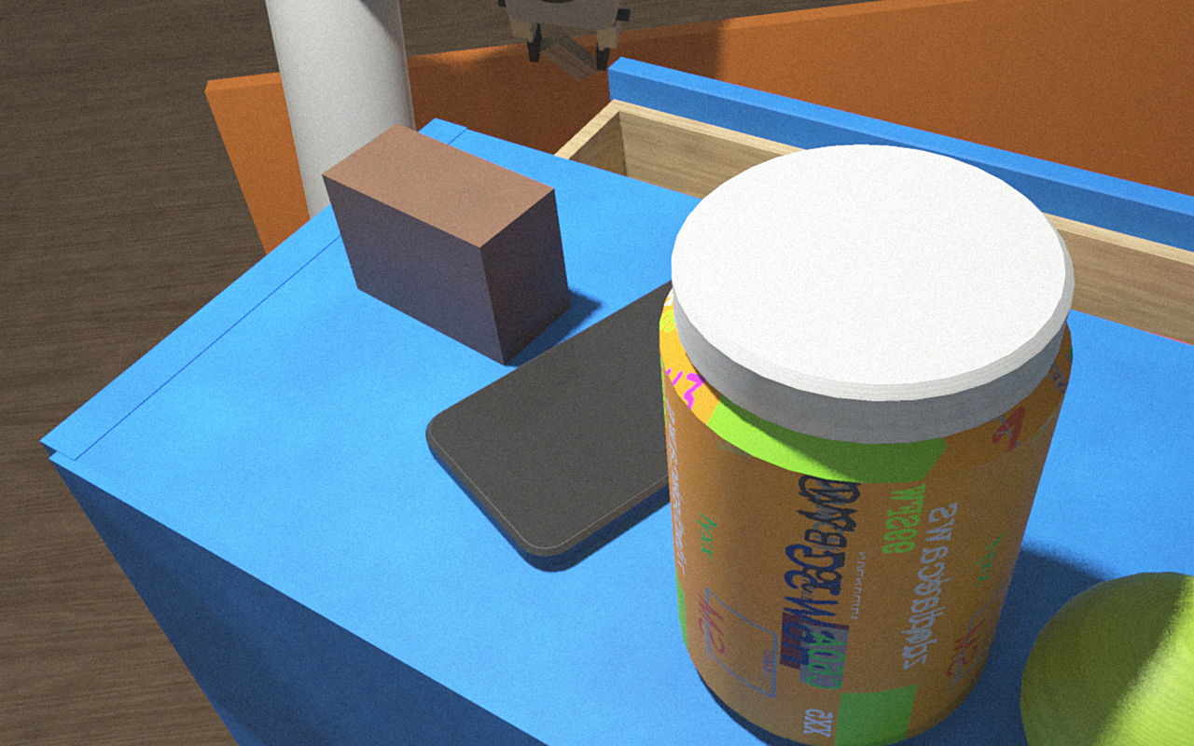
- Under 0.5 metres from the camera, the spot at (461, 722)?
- Yes
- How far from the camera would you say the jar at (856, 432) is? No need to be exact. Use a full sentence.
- The camera sees the jar at (856, 432) at a depth of 0.20 metres.
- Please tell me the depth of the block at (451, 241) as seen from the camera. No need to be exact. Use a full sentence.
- Seen from the camera, the block at (451, 241) lies at a depth of 0.36 metres.
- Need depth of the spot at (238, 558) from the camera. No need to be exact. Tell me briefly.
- The spot at (238, 558) is at a depth of 0.34 metres.
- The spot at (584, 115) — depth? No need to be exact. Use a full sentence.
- Along the camera's viewing axis, the spot at (584, 115) is 1.10 metres out.
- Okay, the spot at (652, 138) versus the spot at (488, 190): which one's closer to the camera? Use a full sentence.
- Of the spot at (652, 138) and the spot at (488, 190), the one in front from the camera's view is the spot at (488, 190).
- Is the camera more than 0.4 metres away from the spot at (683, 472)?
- No
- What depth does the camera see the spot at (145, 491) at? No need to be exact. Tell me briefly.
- The spot at (145, 491) sits 0.36 metres from the camera.
